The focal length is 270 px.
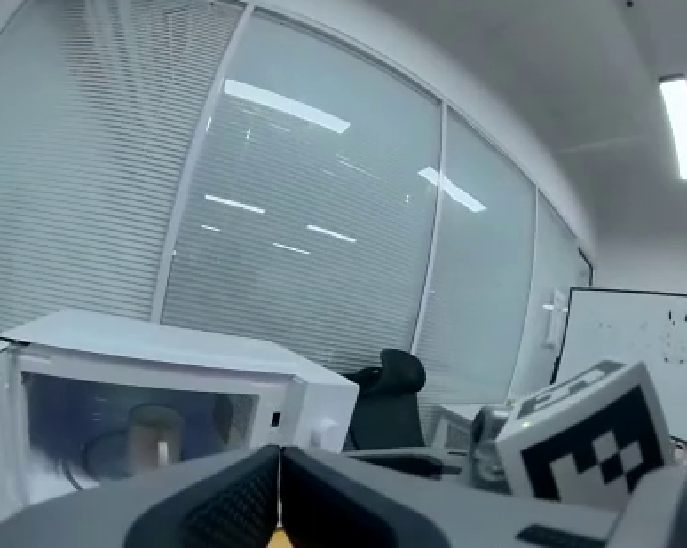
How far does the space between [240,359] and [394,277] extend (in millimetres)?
934

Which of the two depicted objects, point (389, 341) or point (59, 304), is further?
point (389, 341)

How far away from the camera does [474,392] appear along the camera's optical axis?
1497mm

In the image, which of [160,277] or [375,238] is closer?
[160,277]

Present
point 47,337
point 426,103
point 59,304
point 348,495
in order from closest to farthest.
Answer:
point 348,495 < point 47,337 < point 59,304 < point 426,103

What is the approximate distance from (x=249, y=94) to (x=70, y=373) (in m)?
1.085

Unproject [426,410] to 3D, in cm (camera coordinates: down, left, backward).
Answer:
(68.0, -45.6, -128.5)

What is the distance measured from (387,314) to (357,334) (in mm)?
170

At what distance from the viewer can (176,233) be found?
748mm

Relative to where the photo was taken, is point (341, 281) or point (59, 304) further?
point (341, 281)

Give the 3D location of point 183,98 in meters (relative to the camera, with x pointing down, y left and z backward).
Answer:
(-0.664, 0.526, -0.789)

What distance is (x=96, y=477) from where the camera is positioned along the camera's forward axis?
7.64 inches

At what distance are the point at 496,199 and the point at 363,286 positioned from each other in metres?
1.172

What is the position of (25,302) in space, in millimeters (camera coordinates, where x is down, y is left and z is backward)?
(42, 973, -469)

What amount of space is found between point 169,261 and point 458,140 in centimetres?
161.0

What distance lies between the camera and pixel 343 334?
3.420 feet

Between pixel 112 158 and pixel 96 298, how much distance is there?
18.70 inches

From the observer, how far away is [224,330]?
80.9cm

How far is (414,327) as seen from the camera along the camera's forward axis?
4.068ft

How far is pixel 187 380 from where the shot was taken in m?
0.243

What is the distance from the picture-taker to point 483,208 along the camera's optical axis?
1578 mm

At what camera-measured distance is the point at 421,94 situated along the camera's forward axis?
1392 millimetres

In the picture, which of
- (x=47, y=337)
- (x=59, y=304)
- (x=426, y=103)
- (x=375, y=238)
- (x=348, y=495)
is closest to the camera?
(x=348, y=495)
